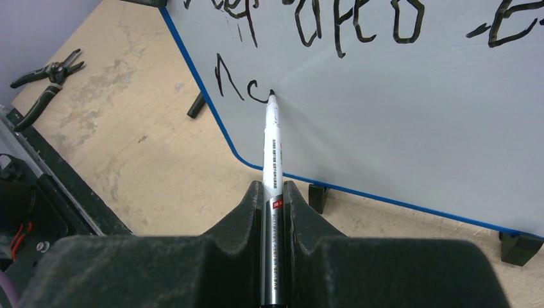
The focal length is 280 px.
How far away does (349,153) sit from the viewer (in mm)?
202

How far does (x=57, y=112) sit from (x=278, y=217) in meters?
0.503

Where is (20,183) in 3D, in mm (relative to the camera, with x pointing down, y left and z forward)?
(35, 356, 381)

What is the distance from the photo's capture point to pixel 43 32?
0.524 meters

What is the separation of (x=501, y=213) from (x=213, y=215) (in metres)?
0.246

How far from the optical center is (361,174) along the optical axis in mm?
216

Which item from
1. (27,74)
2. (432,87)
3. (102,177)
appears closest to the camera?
(432,87)

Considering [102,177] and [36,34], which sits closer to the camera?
[102,177]

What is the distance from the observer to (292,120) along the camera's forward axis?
19.9cm

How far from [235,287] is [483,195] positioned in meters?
0.189

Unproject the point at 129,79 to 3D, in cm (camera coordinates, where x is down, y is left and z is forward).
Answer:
(-12.1, 22.8, 42.7)

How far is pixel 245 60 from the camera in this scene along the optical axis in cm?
17.2

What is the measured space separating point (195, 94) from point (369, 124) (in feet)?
0.877

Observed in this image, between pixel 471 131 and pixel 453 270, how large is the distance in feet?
0.462

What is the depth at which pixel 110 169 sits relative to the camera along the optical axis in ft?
1.211

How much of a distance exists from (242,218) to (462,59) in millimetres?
115

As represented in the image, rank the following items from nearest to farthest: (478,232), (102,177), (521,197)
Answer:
(521,197)
(478,232)
(102,177)

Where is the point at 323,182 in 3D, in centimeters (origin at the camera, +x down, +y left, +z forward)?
(2.2, -4.1, 24.9)

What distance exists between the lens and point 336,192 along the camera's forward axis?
0.867 feet

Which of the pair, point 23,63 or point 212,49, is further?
point 23,63

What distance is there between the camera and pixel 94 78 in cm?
45.9

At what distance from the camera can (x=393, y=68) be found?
136 mm

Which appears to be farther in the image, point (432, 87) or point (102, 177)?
point (102, 177)
